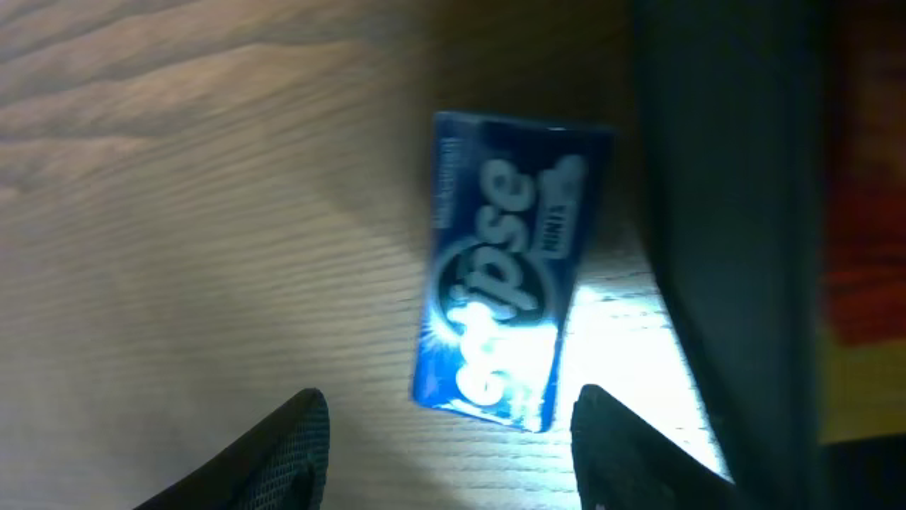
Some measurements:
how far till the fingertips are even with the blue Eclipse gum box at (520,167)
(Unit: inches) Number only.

0.9

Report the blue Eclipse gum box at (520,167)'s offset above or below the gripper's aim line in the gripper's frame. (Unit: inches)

up by 1.9

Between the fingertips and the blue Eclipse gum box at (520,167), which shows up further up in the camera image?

the blue Eclipse gum box at (520,167)

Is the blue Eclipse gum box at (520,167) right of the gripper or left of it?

right

